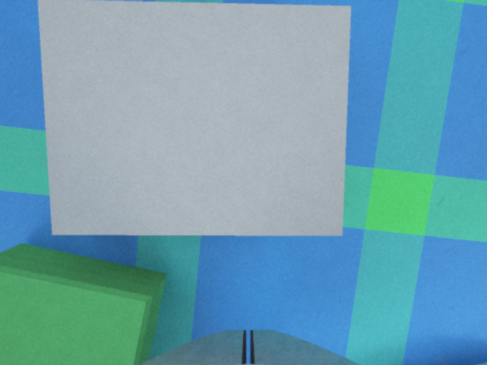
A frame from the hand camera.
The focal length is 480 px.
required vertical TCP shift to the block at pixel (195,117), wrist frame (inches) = 2 up
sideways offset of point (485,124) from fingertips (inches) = 2 to the right
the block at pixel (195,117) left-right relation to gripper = left
